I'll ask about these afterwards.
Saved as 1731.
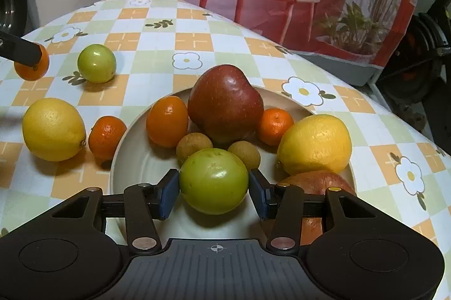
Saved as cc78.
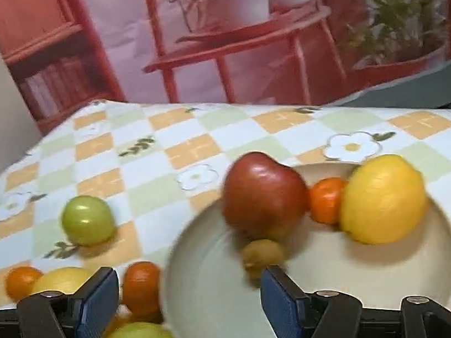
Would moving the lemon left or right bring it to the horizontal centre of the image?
Left

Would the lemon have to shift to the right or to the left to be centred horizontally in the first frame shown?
Right

